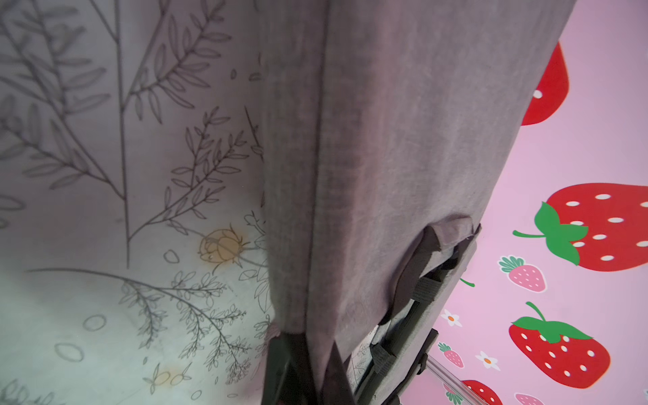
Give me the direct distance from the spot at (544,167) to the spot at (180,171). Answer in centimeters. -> 59.2 centimeters
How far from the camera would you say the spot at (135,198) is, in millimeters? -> 74 millimeters
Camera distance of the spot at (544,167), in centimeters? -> 42.4 centimeters
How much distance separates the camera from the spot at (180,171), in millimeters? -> 80 millimeters
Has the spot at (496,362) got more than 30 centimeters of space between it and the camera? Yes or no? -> yes
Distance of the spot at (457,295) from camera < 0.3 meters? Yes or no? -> no
